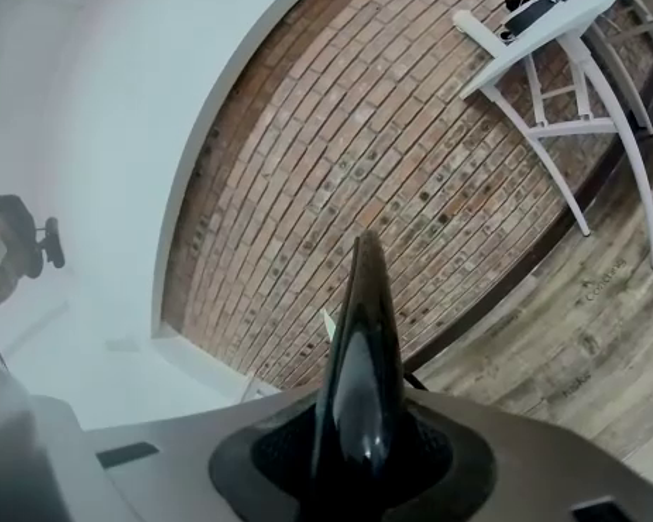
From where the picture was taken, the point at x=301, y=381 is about 46.0 in away.
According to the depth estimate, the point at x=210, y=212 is 34.3 in from the camera.
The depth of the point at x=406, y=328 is 35.1 in.
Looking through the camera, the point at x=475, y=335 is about 29.9 in away.
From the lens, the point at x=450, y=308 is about 32.0 in away.
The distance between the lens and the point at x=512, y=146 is 21.1 in.
